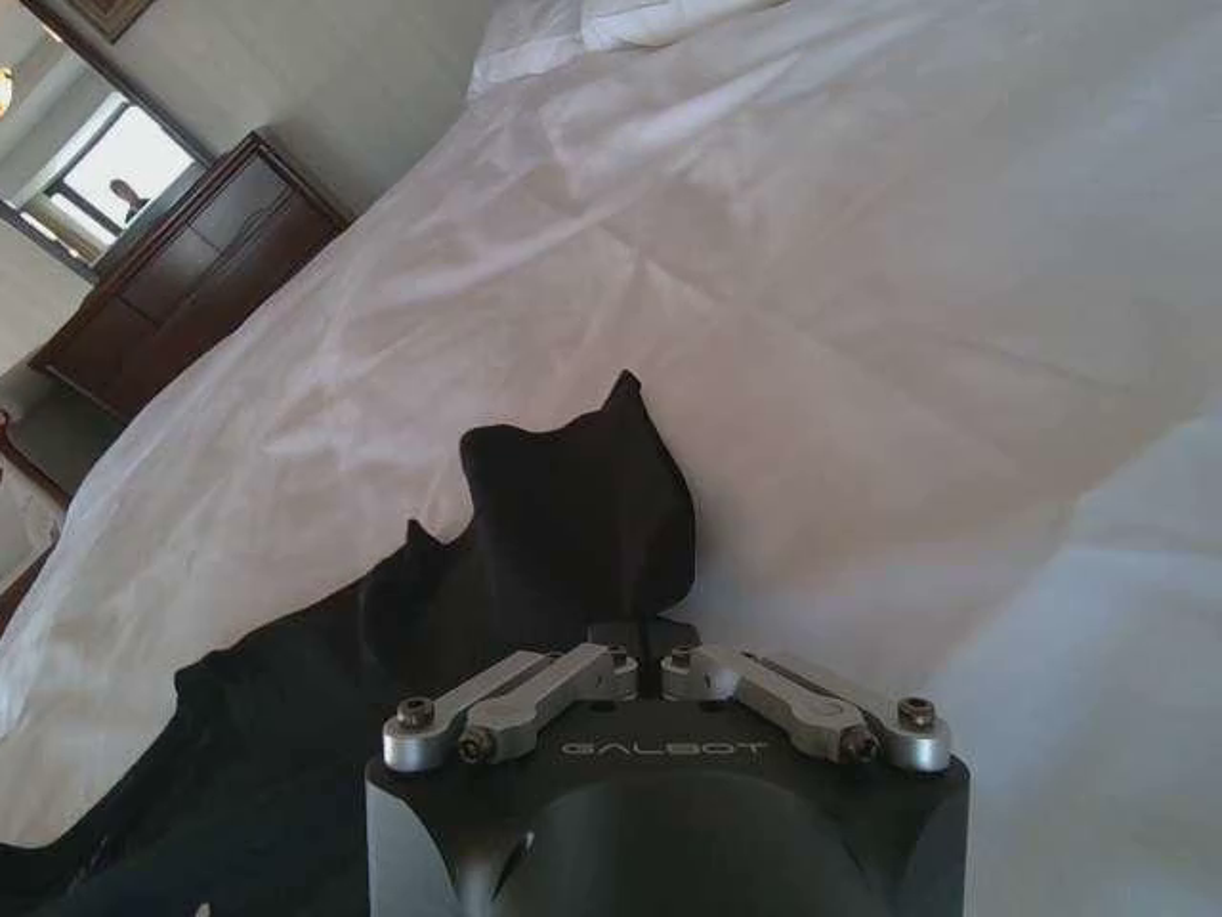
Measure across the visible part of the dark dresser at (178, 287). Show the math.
True size ≈ 113.9 cm
Opposite edges: (72, 385), (300, 176)
Size in the image = √((300 − 72)² + (385 − 176)²) = 309 px
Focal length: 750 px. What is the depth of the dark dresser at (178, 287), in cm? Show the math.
Distance from the camera = focal length × true size / size in the image = 750 × 113.9 / 309 = 276.5 cm
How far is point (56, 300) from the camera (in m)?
3.001
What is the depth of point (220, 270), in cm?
271.2
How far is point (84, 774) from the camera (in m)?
0.465
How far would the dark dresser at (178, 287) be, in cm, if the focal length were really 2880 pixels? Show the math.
Distance from the camera = focal length × true size / size in the image = 2880 × 113.9 / 309 = 1061.6 cm
